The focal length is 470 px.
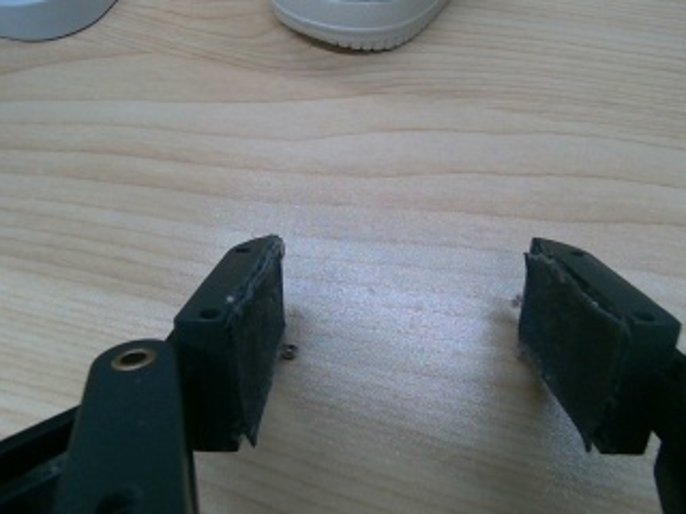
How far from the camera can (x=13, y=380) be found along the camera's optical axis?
10.6 cm

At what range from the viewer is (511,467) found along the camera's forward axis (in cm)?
9.3

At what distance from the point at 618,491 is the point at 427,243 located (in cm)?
6.7

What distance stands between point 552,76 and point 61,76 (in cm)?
15.9

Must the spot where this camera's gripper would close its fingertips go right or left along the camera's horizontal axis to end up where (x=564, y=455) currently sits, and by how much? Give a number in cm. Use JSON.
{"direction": "right", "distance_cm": 3.2}

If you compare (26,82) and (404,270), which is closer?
(404,270)

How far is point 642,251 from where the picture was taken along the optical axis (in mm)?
116

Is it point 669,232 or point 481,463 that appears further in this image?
point 669,232

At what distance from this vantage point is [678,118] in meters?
0.138

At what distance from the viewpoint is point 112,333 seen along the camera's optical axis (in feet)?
0.362

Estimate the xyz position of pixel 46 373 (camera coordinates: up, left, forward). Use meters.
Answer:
(-0.026, 0.066, 0.106)

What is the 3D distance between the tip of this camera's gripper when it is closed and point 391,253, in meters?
0.010

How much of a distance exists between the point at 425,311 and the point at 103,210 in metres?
0.089

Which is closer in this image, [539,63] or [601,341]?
[601,341]

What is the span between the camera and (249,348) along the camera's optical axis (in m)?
0.072

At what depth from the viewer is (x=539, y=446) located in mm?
95

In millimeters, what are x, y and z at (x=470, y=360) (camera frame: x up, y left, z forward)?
(-24, -29, 104)

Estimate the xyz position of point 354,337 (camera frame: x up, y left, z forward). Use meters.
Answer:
(-0.019, -0.003, 0.108)

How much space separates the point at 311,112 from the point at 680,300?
0.368 ft

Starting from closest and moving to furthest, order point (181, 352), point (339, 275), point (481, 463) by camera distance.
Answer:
point (181, 352)
point (481, 463)
point (339, 275)

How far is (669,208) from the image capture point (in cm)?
12.2

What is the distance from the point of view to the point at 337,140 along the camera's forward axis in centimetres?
13.7

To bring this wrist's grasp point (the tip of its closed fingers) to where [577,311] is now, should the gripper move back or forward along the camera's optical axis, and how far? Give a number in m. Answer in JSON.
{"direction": "back", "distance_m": 0.039}

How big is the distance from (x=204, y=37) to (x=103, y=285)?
9.5 cm

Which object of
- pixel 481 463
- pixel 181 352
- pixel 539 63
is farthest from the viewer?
pixel 539 63

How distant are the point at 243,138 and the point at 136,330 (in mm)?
62

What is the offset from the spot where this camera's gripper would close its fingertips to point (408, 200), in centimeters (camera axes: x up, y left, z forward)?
(2.2, -0.3, 1.4)
